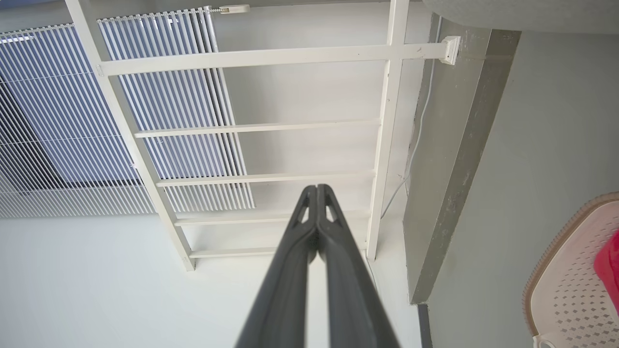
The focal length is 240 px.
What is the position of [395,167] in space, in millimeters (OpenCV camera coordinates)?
(406, -25, 1108)

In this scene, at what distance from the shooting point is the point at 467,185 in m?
0.714

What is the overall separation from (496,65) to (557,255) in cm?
43.1

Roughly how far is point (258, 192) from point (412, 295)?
2.753ft

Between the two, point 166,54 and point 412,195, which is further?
point 412,195

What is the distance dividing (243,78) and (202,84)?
0.589 feet

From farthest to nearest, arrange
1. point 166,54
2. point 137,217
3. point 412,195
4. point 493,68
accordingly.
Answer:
point 137,217
point 412,195
point 166,54
point 493,68

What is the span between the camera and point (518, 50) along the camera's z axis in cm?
51.4

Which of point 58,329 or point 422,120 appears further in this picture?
point 58,329

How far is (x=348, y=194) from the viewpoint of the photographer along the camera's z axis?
115.8cm

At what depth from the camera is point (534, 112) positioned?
49.1 cm

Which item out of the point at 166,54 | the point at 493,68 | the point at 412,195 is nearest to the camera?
the point at 493,68

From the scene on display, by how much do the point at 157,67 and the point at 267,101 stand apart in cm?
40.3

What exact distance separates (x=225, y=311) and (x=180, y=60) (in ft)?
3.386

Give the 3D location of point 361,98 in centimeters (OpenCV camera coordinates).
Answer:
(21.5, -30.6, 96.4)

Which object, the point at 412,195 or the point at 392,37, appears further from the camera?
the point at 412,195

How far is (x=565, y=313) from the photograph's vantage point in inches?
14.10

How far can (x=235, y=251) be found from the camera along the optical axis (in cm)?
109.3

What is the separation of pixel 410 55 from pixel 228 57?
50.8cm

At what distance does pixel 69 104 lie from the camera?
935 mm

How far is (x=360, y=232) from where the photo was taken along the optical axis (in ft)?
3.585

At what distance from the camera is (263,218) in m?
0.995

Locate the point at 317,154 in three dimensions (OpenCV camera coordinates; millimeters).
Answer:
(41, -87, 1093)
